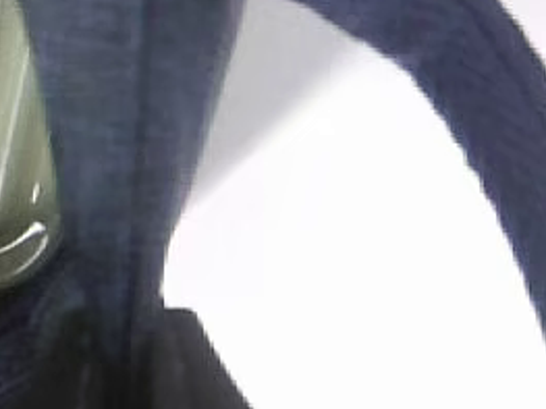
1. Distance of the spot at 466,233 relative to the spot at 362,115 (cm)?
Best guess: 4.4 cm.
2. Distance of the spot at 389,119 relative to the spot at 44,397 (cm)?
Best guess: 20.6 cm.
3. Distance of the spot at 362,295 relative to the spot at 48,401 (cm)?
Best guess: 20.8 cm.
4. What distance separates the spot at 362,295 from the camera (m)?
Somewhere near 0.296 m.
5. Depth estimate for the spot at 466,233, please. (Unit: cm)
That's 29.5 cm.
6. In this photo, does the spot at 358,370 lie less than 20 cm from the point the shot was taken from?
no
